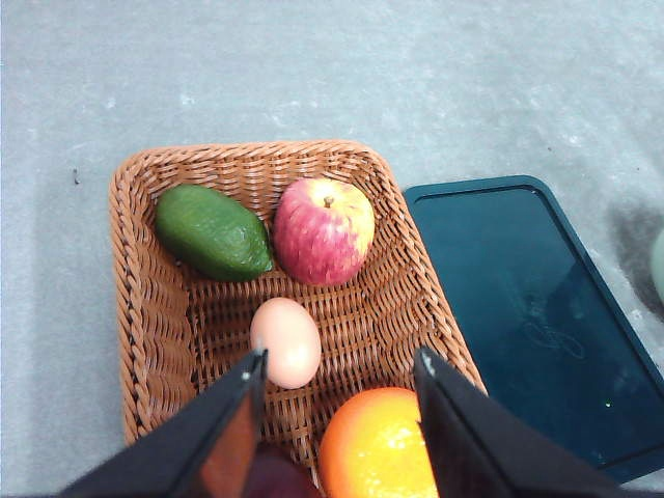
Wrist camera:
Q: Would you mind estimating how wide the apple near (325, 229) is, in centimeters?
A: 6.8 cm
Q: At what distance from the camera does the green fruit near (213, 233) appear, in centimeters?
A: 30.3 cm
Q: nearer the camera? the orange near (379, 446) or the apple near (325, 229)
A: the orange
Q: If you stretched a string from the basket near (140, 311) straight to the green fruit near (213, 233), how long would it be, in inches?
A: 2.6 in
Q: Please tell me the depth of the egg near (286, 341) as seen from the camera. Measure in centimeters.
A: 28.7 cm
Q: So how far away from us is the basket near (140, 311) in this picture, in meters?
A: 0.265 m
